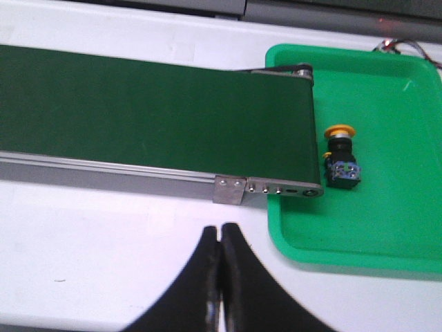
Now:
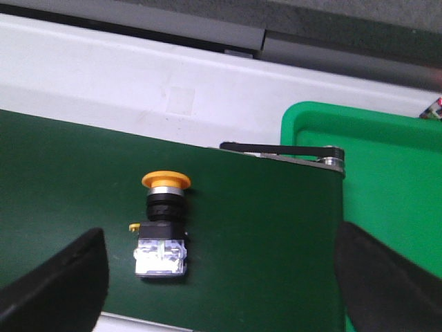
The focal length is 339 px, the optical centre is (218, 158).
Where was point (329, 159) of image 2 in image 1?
[301, 71]
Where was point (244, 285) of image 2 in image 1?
[246, 148]
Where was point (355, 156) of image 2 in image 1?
[323, 83]
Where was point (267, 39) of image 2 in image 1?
[248, 4]
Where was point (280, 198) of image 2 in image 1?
[267, 98]
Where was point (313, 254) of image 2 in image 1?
[293, 129]
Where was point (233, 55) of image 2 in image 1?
[222, 19]
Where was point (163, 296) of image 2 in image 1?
[191, 157]
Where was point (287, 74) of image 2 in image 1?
[266, 30]
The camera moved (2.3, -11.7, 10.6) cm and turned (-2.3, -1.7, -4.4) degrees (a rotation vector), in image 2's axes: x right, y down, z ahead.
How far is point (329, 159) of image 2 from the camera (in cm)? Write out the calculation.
In image 1: (301, 71)
Lens distortion: small
Without the rotation = (301, 71) rotated by (2.3, 1.7, 4.4) degrees = (320, 63)
Disparity in y = 63 - 159 = -96 px
Pixels from centre = 63 - 158 = -95 px
Depth = (focal length × move down - pixels from centre × move ahead) / disparity = (339 × (-11.7) - (-95) × 10.6) / (-96) = (-3966.3 - (-1007)) / (-96) = -2959.3 / (-96) = 30.8 cm
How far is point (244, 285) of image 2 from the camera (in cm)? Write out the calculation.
In image 1: (246, 148)
Lens distortion: small
Without the rotation = (246, 148) rotated by (2.3, 1.7, 4.4) degrees = (257, 137)
Disparity in y = 137 - 285 = -148 px
Pixels from centre = 137 - 158 = -21 px
Depth = (focal length × move down - pixels from centre × move ahead) / disparity = (339 × (-11.7) - (-21) × 10.6) / (-148) = (-3966.3 - (-222.6)) / (-148) = -3743.7 / (-148) = 25.3 cm
